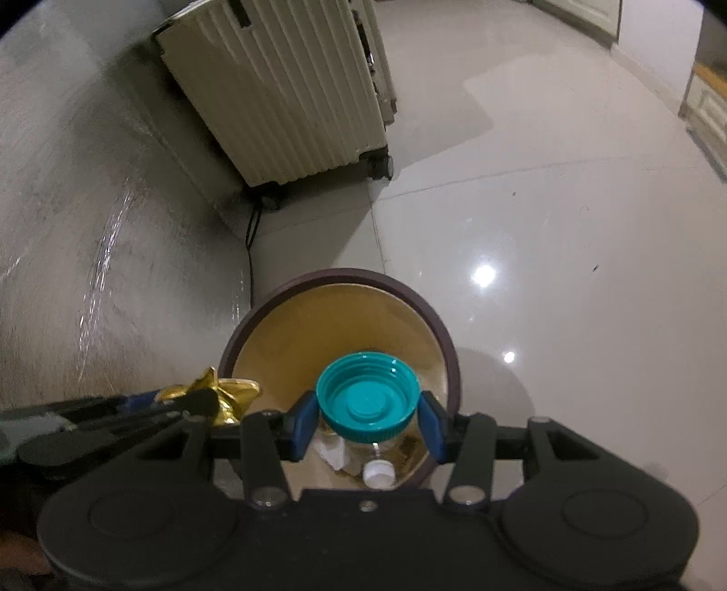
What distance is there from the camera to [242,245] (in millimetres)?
678

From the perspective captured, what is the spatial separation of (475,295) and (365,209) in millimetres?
313

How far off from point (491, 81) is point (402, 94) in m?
0.30

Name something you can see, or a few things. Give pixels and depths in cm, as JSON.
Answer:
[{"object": "bin", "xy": [255, 328], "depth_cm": 36.3}, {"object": "gold wrapper", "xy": [239, 390], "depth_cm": 21.8}, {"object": "teal screw lid", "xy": [367, 396], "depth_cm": 14.0}, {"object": "small white cap", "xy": [378, 473], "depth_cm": 32.5}]

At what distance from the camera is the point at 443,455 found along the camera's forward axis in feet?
0.32

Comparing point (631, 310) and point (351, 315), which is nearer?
point (351, 315)

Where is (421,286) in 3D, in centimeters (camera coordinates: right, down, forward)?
(9.3, -5.5, 61.8)

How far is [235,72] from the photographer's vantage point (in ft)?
1.51

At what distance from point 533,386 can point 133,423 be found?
0.54 metres

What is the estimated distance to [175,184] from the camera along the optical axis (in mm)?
468

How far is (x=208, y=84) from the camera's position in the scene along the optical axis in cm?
46.6

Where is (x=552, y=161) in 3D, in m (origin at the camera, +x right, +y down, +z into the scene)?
(0.437, -0.372, 0.668)

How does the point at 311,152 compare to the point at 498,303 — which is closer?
the point at 498,303

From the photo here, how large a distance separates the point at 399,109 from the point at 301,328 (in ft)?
2.62

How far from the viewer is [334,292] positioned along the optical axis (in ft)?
1.22

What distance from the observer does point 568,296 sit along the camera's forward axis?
0.54 m

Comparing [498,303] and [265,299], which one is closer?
[265,299]

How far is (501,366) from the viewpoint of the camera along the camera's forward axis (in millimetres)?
525
